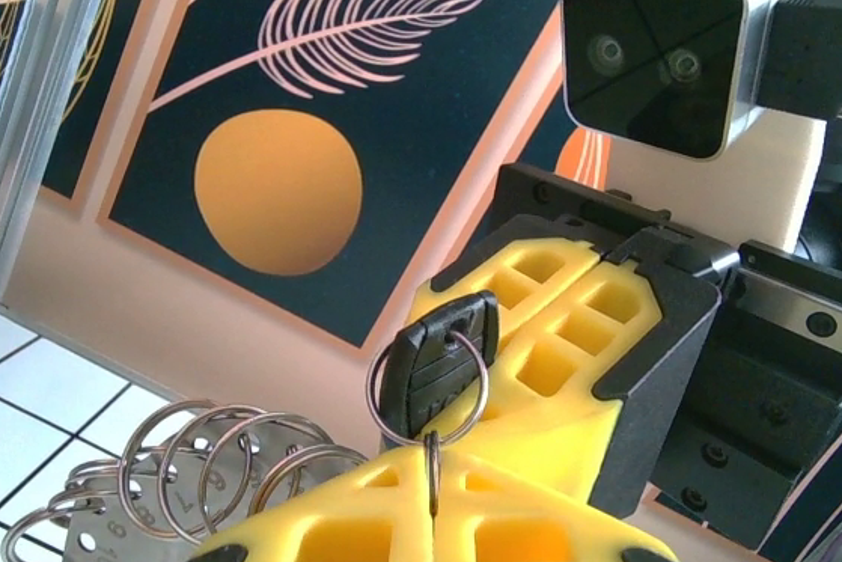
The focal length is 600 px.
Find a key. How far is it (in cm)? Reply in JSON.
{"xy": [439, 362], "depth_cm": 10.2}
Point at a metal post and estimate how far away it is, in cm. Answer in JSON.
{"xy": [24, 97], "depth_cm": 57.7}
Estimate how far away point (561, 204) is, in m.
0.165
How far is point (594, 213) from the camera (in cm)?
15.9
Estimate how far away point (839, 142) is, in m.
0.178
